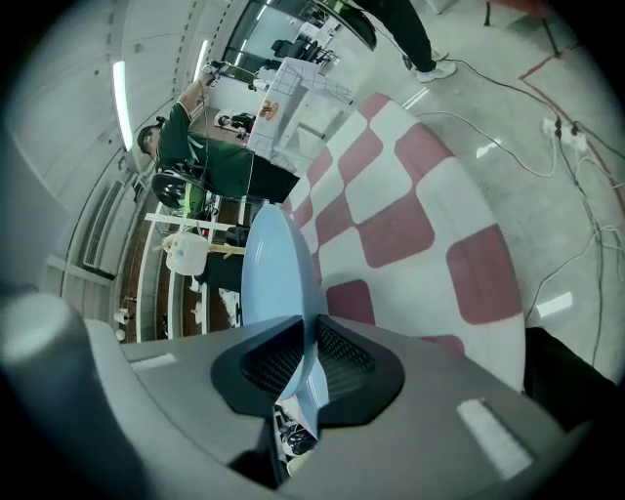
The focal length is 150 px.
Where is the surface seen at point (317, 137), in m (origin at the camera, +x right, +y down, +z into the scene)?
(0.047, -1.301, 1.539)

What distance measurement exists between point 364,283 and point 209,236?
2.209 m

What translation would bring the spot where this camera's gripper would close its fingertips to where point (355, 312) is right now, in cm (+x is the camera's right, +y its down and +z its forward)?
(6.2, 3.6, 7.5)

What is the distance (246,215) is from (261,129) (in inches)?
89.79

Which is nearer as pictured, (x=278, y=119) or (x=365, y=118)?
(x=365, y=118)

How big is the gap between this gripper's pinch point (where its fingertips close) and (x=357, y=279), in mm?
103

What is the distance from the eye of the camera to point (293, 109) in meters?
0.722

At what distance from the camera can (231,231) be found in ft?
5.486

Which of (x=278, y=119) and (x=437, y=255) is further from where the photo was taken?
(x=278, y=119)

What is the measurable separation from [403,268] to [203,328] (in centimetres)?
213.2

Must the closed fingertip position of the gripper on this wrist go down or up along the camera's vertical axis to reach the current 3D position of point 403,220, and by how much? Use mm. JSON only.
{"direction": "up", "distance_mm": 80}

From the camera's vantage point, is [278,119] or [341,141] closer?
[341,141]

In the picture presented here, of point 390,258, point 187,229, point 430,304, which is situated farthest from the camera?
point 187,229

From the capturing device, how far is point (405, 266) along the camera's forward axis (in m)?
0.136

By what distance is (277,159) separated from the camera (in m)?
1.004

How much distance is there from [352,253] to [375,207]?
6.8cm

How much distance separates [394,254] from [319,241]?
0.140 m

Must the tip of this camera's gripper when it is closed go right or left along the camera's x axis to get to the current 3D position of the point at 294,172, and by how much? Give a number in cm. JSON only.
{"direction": "left", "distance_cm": 14.5}

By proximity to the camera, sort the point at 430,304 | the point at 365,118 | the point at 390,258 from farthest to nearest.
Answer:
the point at 365,118, the point at 390,258, the point at 430,304

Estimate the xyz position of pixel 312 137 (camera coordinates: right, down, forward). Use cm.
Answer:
(-1.2, -137.1, 162.2)

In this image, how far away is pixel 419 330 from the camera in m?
0.113

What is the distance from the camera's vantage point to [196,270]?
0.305 metres

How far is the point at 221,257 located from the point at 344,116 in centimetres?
189.9

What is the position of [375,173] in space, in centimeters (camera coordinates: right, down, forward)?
(8.1, -9.5, 17.5)

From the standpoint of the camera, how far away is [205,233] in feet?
5.886

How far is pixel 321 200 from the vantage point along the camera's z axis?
10.72 inches

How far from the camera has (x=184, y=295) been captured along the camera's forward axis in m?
1.768
